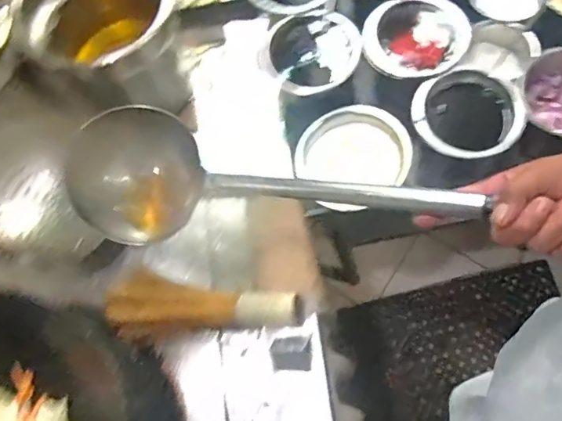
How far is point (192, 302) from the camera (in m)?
0.70
